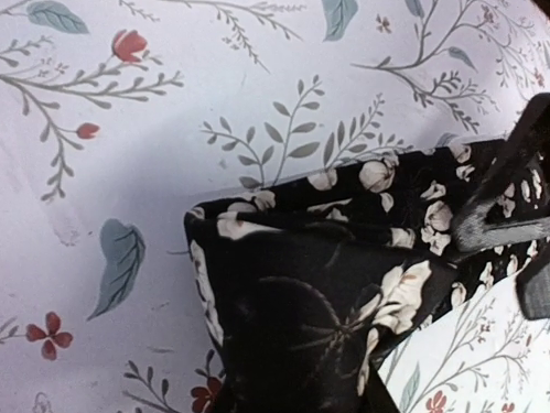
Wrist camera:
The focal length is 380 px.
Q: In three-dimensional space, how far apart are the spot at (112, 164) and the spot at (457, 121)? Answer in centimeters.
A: around 15.9 centimeters
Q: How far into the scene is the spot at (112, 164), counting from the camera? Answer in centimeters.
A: around 9.9 centimeters
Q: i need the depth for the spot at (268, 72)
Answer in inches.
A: around 4.9 inches
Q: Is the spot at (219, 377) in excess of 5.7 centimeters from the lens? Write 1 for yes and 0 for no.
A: 1
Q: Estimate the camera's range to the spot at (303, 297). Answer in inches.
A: around 2.6 inches
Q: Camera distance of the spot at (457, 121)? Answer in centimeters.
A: around 17.2 centimeters
